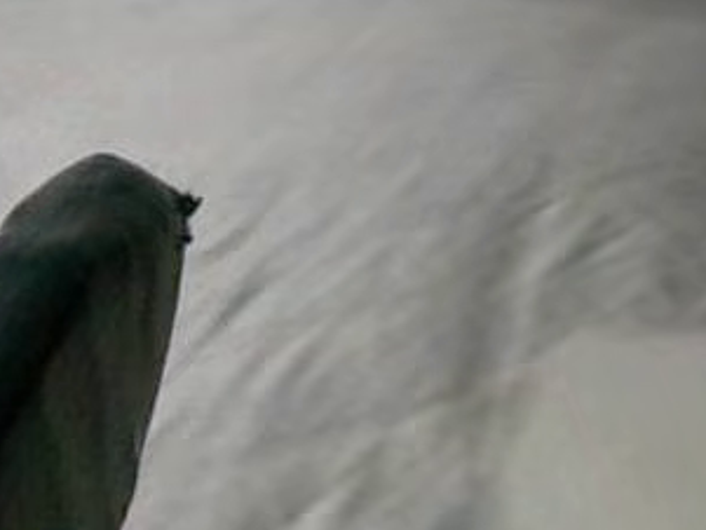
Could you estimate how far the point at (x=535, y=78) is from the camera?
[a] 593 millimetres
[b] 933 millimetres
b

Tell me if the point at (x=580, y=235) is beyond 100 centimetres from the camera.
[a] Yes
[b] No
b

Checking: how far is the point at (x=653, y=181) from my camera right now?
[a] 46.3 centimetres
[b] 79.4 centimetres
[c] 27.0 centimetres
b

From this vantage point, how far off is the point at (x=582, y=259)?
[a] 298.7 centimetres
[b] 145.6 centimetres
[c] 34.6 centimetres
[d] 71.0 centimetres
d

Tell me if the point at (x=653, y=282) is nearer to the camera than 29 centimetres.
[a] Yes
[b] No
b

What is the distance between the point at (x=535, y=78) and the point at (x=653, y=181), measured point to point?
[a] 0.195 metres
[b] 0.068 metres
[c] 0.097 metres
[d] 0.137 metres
a

